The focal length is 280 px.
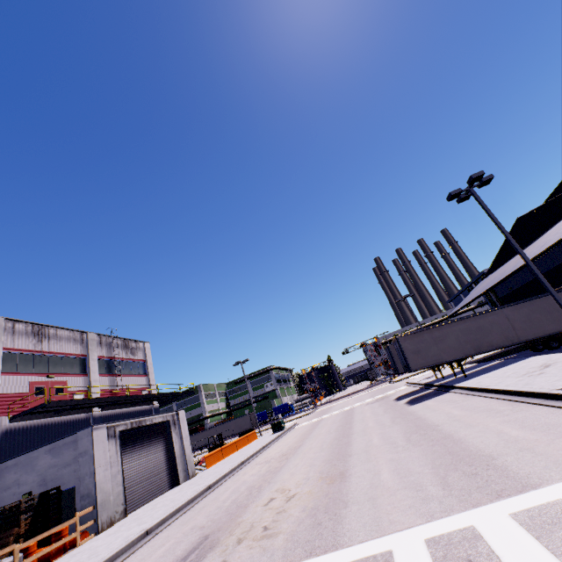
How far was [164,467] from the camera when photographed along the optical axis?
19.6 metres

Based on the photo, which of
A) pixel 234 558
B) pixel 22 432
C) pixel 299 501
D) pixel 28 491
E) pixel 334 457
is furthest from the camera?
pixel 22 432

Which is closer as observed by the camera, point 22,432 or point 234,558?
point 234,558

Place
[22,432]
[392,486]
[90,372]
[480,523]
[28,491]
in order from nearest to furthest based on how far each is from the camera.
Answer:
[480,523] → [392,486] → [28,491] → [22,432] → [90,372]

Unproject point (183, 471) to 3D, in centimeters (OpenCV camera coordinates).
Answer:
(-719, 1415, 2081)

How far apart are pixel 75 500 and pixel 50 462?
2624 mm

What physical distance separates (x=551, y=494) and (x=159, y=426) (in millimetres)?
22213

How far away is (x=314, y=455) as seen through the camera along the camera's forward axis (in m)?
14.5

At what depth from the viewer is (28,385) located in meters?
20.8

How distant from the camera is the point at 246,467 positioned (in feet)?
61.1

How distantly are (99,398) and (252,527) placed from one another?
1981cm

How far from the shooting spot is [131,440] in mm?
17969

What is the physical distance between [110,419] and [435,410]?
27259 mm

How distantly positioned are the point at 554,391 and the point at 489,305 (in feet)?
269

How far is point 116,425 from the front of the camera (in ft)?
55.8

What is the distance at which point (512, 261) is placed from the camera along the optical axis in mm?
25953

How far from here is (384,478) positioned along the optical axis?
316 inches

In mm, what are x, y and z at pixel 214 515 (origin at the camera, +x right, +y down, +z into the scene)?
(-2481, 8790, 10516)

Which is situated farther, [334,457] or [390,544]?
[334,457]

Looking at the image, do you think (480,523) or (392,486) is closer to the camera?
(480,523)

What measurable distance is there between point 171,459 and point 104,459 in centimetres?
653

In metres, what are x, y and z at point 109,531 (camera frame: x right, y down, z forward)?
(-8.10, 11.84, 13.27)

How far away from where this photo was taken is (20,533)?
12406 millimetres
